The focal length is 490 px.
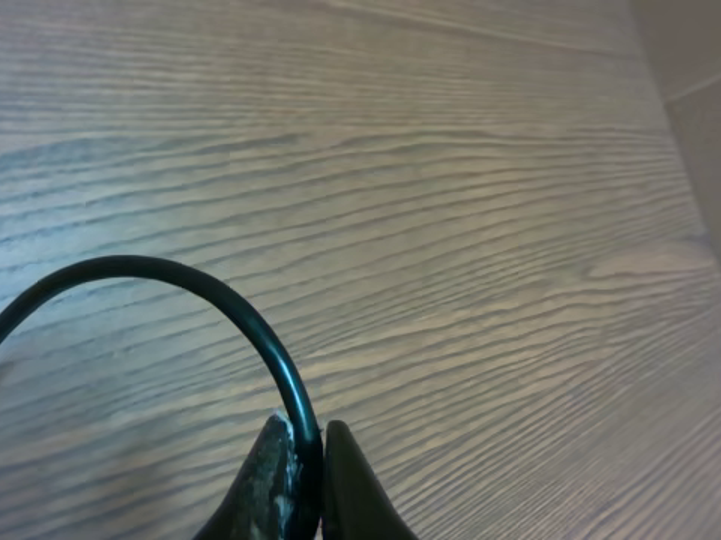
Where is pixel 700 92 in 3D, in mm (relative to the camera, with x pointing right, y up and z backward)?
(375, 197, -565)

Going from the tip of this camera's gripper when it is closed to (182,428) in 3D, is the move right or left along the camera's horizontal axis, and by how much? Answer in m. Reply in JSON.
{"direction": "left", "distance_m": 0.068}

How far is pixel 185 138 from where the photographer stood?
23.2 centimetres

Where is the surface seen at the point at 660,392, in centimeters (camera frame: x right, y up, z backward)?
(25.4, -10.5, -43.5)

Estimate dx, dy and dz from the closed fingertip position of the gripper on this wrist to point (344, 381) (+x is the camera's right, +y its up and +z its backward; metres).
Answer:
(-0.001, -0.024, -0.161)

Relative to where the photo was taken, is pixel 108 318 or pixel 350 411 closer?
pixel 108 318

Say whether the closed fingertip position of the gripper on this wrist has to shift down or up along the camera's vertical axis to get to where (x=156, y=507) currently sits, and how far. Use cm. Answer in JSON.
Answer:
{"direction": "down", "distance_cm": 6.2}

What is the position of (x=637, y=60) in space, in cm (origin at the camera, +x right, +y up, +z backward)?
(31.0, 23.6, -56.9)

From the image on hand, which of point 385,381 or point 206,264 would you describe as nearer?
point 206,264

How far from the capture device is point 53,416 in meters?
0.18

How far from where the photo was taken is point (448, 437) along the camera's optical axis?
0.29m

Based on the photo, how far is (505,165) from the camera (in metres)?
0.38

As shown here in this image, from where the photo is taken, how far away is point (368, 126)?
0.30 meters

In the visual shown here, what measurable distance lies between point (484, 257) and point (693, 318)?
0.30m

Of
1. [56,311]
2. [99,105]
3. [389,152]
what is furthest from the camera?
[389,152]

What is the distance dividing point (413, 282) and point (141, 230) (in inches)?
6.23

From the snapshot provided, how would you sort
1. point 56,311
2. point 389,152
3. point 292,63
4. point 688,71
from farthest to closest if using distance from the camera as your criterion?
point 688,71 > point 389,152 > point 292,63 > point 56,311

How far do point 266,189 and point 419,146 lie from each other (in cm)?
12.3

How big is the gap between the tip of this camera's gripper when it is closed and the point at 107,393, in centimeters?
13.4

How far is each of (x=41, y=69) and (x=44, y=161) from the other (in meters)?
0.04

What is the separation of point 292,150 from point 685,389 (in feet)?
1.38

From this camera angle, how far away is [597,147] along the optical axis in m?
0.47

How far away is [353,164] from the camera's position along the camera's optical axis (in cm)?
29.1

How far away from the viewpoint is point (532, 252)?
14.74 inches

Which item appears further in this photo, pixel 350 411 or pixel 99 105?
pixel 350 411

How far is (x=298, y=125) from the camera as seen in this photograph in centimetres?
27.4
